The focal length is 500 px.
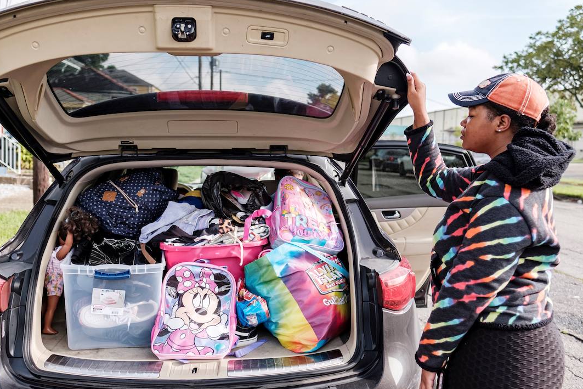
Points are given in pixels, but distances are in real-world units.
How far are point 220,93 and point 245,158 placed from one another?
1.26 feet

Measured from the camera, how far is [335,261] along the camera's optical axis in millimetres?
2404

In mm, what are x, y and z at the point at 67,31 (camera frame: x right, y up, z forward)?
(-770, 559, 1672)

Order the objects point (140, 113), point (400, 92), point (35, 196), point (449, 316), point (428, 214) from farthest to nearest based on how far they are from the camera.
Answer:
point (35, 196)
point (428, 214)
point (140, 113)
point (400, 92)
point (449, 316)

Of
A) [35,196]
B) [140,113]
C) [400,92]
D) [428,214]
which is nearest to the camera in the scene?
[400,92]

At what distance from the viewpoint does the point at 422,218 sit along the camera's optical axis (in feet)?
12.9

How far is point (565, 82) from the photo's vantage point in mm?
28742

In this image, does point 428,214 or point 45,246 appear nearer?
point 45,246

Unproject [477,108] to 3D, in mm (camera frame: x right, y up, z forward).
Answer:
(638, 297, 1752)

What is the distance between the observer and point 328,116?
105 inches

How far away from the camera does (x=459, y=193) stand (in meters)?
2.12

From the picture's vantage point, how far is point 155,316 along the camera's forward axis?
7.64 feet

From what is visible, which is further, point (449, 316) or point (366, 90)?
point (366, 90)

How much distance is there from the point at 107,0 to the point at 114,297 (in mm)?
1339

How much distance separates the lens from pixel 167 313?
90.4 inches

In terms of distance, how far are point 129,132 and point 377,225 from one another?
1.40 metres

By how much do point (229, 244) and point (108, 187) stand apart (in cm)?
98

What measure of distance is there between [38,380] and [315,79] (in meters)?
1.67

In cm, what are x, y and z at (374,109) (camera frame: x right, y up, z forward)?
(39, 41, 241)

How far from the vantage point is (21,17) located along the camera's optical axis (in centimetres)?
163

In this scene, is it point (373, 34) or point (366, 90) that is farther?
point (366, 90)

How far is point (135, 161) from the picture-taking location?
2.65 meters

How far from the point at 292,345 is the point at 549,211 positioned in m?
1.19
